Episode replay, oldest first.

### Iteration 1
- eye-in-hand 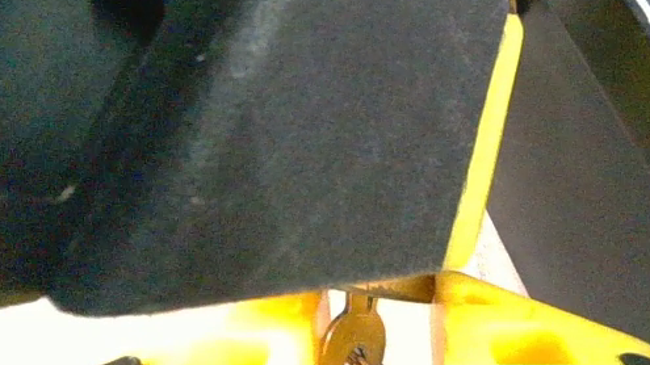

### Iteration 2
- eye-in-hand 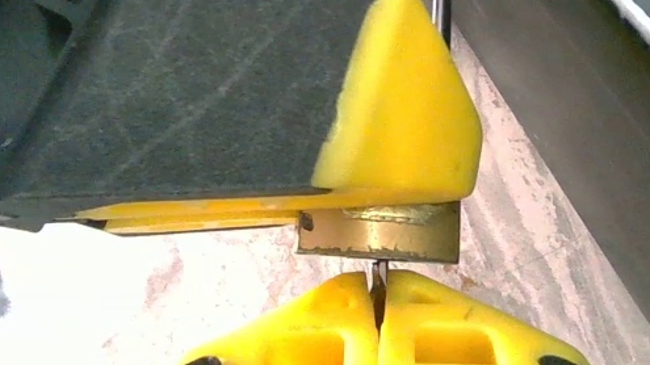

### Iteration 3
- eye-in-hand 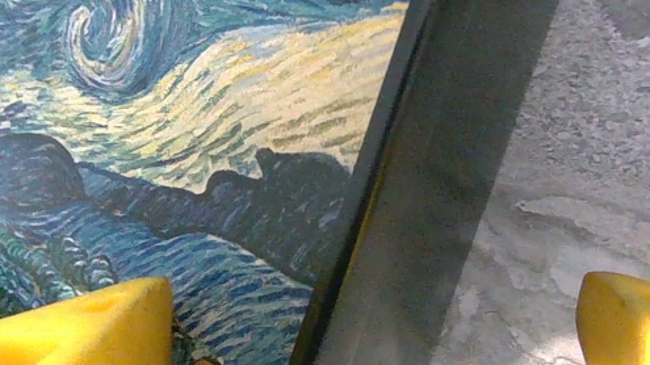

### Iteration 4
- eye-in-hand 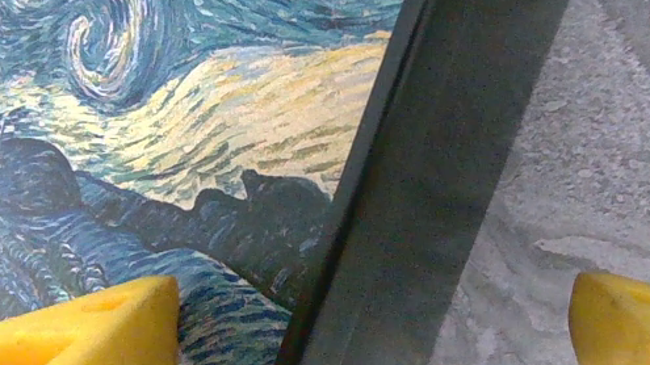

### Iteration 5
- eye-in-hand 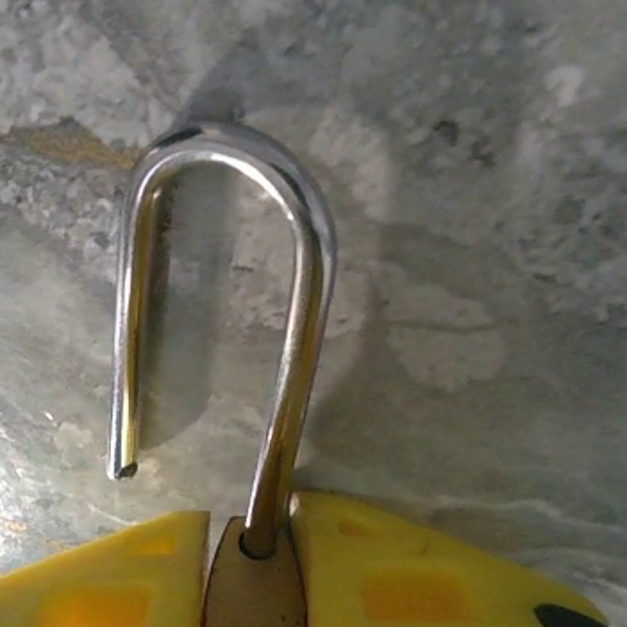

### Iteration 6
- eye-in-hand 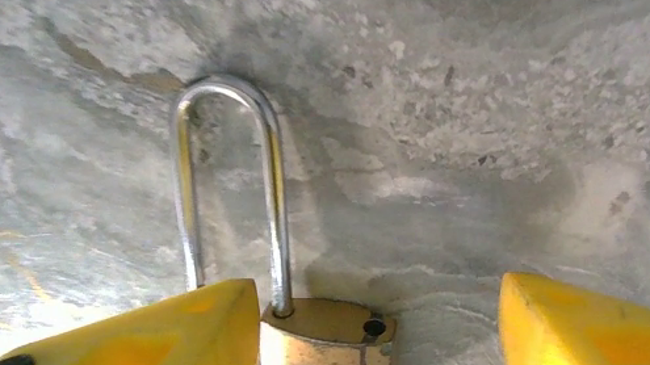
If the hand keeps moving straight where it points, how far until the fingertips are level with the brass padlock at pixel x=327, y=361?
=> 0.5 cm
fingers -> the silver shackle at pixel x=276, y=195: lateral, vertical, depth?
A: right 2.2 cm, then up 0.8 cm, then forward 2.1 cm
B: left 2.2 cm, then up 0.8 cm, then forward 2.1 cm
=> B
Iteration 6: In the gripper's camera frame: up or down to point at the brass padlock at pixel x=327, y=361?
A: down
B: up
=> A
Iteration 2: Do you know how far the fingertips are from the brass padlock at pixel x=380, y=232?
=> 1.5 cm
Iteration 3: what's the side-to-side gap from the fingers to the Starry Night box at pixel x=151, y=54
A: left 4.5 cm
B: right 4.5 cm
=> A
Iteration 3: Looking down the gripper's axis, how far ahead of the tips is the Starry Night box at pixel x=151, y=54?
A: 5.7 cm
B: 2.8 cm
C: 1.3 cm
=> B
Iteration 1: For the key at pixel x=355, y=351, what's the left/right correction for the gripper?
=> left 0.4 cm
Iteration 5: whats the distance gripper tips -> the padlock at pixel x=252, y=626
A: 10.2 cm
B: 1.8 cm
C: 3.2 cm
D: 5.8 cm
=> B
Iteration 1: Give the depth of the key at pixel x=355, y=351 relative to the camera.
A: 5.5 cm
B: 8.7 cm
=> B
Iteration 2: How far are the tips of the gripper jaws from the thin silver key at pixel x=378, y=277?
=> 0.8 cm
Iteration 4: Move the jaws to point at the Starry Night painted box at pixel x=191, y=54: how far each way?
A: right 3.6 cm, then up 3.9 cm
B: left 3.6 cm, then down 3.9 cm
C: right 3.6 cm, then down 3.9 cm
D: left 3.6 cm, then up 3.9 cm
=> D
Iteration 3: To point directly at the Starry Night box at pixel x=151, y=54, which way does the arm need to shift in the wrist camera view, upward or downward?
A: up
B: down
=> A
